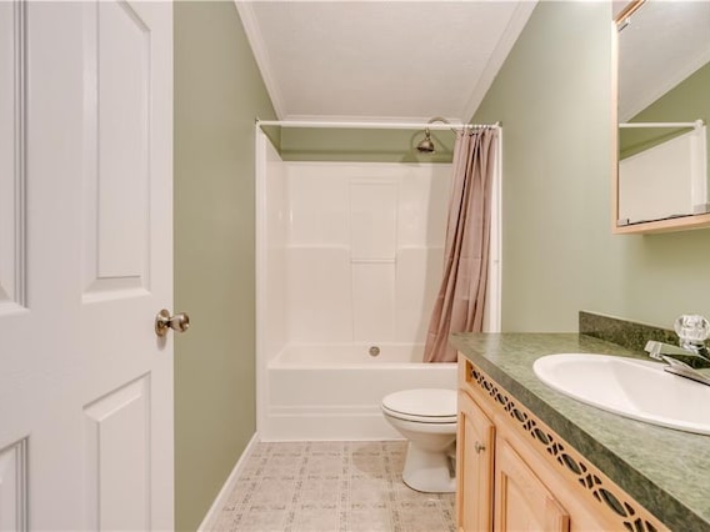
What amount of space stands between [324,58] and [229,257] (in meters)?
1.41

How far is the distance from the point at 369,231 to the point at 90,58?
2.62 metres

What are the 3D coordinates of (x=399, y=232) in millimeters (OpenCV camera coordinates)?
(403, -298, 3181)

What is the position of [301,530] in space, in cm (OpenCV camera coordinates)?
(-22, 111, 149)

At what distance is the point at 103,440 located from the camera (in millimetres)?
644

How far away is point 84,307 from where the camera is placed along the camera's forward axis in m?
0.59

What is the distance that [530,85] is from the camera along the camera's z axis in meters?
1.81

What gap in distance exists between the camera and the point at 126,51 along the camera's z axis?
2.33 ft

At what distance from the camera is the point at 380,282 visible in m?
3.17

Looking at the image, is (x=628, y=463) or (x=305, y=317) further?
(x=305, y=317)

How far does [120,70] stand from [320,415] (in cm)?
207

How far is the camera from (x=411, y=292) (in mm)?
3165

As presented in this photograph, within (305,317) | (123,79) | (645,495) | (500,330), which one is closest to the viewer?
(645,495)

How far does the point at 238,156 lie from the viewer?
1908mm

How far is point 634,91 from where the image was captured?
107 cm

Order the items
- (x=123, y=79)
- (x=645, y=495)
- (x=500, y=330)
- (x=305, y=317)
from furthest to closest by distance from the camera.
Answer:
(x=305, y=317) → (x=500, y=330) → (x=123, y=79) → (x=645, y=495)

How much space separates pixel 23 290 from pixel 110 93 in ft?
1.32

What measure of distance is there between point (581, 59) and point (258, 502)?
2.35 metres

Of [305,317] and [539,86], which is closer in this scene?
[539,86]

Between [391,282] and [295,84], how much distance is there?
5.74ft

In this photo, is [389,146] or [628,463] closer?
[628,463]

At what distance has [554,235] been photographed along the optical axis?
62.2 inches

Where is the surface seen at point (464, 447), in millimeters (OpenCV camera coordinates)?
(377, 623, 1209)
